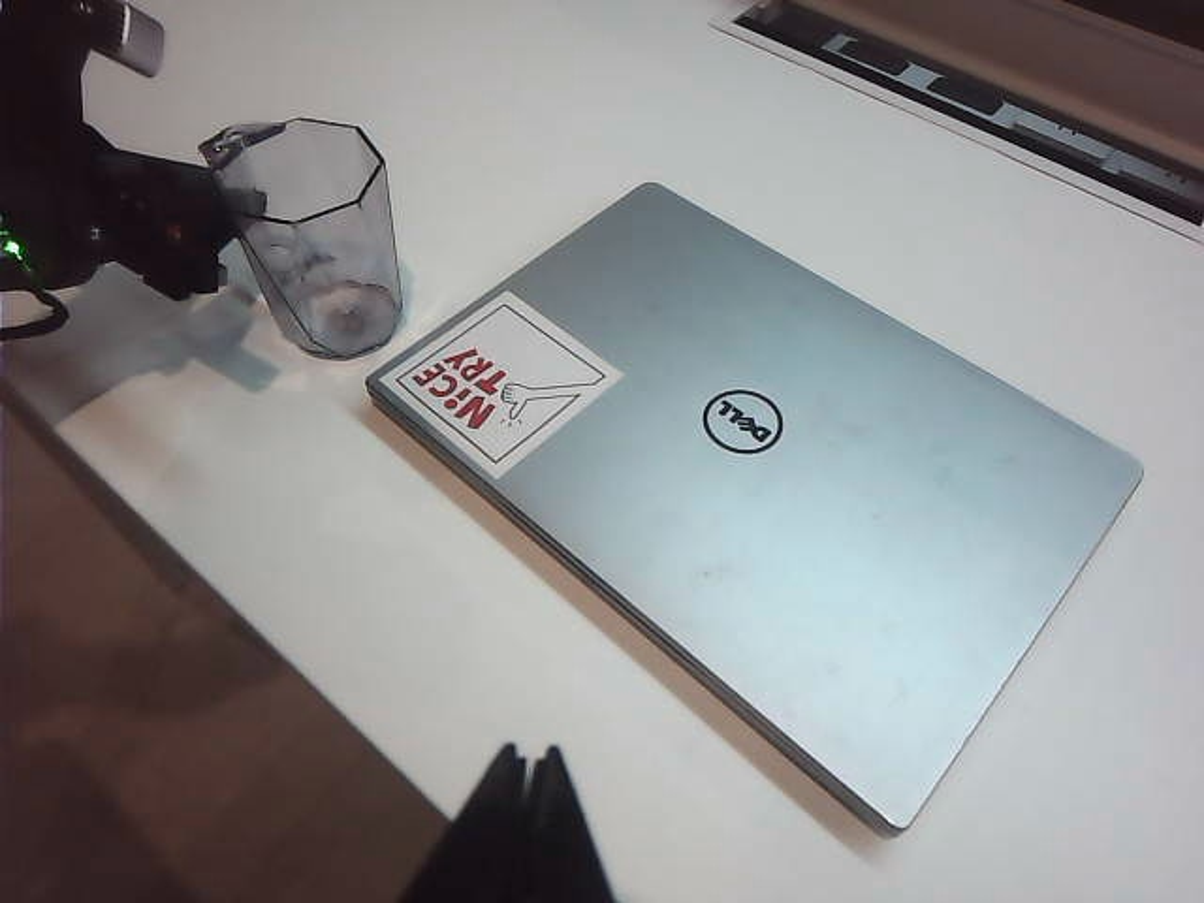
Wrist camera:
Prompt: Camera's view: is rightward or leftward the way to push the silver laptop at (841, 522) so it ends up touching the sticker at (499, 384)?
Response: leftward

Prompt: With a single light equally far from each, which of the cup at (303, 183) or the silver laptop at (841, 522) would shade a tinier patch of the surface behind it?
Response: the cup

Prompt: If an opening were sized for the silver laptop at (841, 522) but the cup at (303, 183) needed to pass through, would it be too narrow or too wide?
Response: too wide

Prompt: Seen by the camera, which item is not farther right, the silver laptop at (841, 522) or the cup at (303, 183)?
Response: the cup

Prompt: If this photo were printed on thin paper and viewed from the back against a light, which side would the cup at (303, 183) be on, right or left?
Response: right

